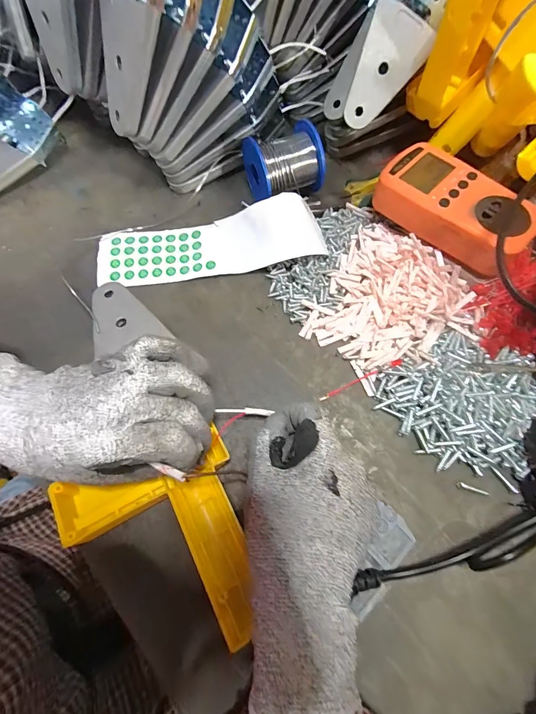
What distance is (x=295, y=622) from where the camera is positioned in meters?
0.161

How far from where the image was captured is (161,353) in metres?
0.213

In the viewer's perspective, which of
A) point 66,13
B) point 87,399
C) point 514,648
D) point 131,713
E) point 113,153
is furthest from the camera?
point 113,153

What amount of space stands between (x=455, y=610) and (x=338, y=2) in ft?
1.659

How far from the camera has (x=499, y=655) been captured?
21.3cm

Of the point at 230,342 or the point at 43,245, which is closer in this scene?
the point at 230,342

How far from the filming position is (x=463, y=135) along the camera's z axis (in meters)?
0.323

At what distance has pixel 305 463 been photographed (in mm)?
192

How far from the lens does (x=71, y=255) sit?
1.083ft

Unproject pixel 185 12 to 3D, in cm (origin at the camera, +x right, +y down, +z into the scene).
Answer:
(-5.7, -24.1, 23.3)

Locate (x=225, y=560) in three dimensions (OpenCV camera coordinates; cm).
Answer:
(-2.8, 13.0, 21.8)

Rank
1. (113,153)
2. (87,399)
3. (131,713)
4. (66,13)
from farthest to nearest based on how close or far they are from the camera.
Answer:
(113,153), (131,713), (66,13), (87,399)

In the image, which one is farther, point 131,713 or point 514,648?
point 131,713

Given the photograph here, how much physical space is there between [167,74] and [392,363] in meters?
0.290

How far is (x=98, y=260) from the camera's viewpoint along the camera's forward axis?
322 millimetres

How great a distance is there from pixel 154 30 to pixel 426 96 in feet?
0.763

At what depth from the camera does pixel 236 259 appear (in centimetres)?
31.6

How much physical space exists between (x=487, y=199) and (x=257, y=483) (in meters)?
0.281

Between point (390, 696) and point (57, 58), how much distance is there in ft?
1.769

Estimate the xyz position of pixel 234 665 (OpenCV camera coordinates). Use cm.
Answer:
(-2.1, 19.5, 21.5)

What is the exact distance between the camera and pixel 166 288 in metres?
0.319

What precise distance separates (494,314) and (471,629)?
22.5 cm

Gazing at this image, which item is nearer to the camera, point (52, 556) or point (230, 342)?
point (230, 342)
